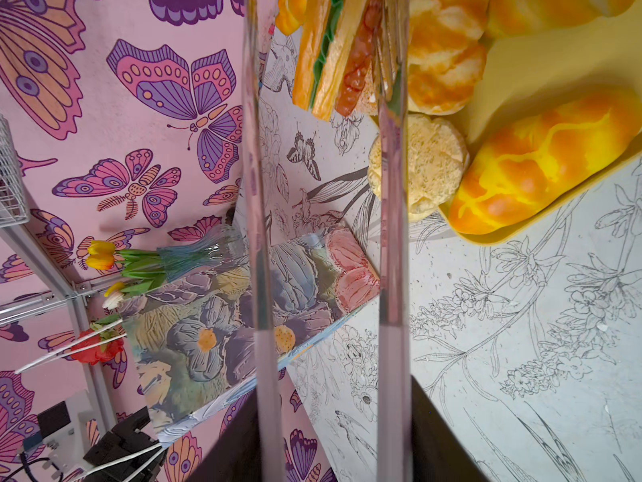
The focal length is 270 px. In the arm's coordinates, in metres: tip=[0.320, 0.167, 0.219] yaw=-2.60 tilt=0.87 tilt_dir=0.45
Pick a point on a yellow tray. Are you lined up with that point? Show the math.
Yellow tray: pixel (632, 61)
Where the gripper would land if lowered straight down: (539, 235)
Gap right in the picture ≈ 0.020 m
Gap up in the picture ≈ 0.111 m
Picture right, in the arm's axes = (cos(yaw), sin(yaw)) = (cos(-2.60), sin(-2.60)) = (-0.857, -0.516)
Picture up, in the arm's axes = (-sin(yaw), cos(yaw)) = (0.516, -0.857)
Move = gap right × picture right + gap up × picture up = 0.020 × (-0.857, -0.516) + 0.111 × (0.516, -0.857) = (0.040, -0.105) m
New position = tip + move = (0.320, 0.167) + (0.040, -0.105) = (0.360, 0.062) m
Length of the move = √(0.040² + (-0.105)²) = 0.112 m
Lined up (within 0.02 m)? 0.112 ≥ 0.02, so no
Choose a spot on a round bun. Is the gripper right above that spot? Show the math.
Round bun: pixel (439, 159)
Where the gripper would land if lowered straight down: (539, 235)
Gap right in the picture ≈ -0.067 m
Gap up in the picture ≈ 0.053 m
Picture right, in the arm's axes = (cos(yaw), sin(yaw)) = (cos(-2.60), sin(-2.60)) = (-0.857, -0.516)
Picture up, in the arm's axes = (-sin(yaw), cos(yaw)) = (0.516, -0.857)
Move = gap right × picture right + gap up × picture up = -0.067 × (-0.857, -0.516) + 0.053 × (0.516, -0.857) = (0.085, -0.011) m
New position = tip + move = (0.320, 0.167) + (0.085, -0.011) = (0.405, 0.156) m
Length of the move = √(0.085² + (-0.011)²) = 0.086 m
Lined up (within 0.02 m)? 0.086 ≥ 0.02, so no
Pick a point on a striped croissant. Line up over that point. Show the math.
Striped croissant: pixel (517, 17)
Where the gripper would land if lowered straight down: (539, 235)
Gap right in the picture ≈ -0.035 m
Gap up in the picture ≈ 0.136 m
Picture right, in the arm's axes = (cos(yaw), sin(yaw)) = (cos(-2.60), sin(-2.60)) = (-0.857, -0.516)
Picture up, in the arm's axes = (-sin(yaw), cos(yaw)) = (0.516, -0.857)
Move = gap right × picture right + gap up × picture up = -0.035 × (-0.857, -0.516) + 0.136 × (0.516, -0.857) = (0.100, -0.098) m
New position = tip + move = (0.320, 0.167) + (0.100, -0.098) = (0.420, 0.069) m
Length of the move = √(0.100² + (-0.098)²) = 0.140 m
Lined up to begin with (within 0.02 m)? 0.140 ≥ 0.02, so no
